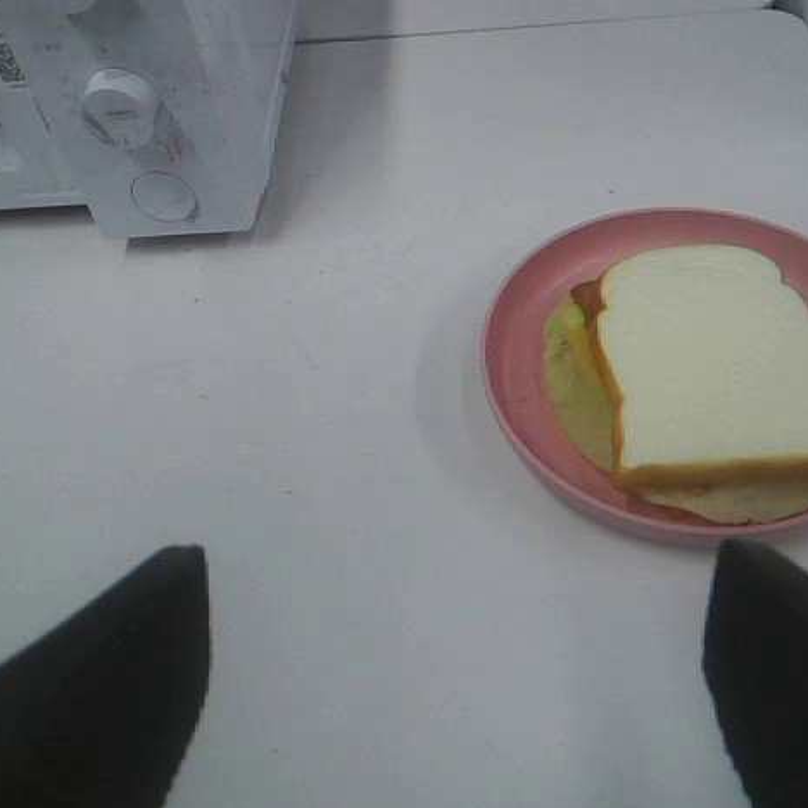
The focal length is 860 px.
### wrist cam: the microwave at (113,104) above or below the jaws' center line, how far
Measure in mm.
Go 46 mm up.

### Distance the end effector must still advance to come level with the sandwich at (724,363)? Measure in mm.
Looks like 266 mm.

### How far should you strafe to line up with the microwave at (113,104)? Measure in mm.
About 166 mm to the left.

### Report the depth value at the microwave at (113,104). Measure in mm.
About 436 mm from the camera.

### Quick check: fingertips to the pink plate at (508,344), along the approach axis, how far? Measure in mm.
328 mm more.

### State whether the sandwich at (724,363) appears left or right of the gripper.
Should be right.

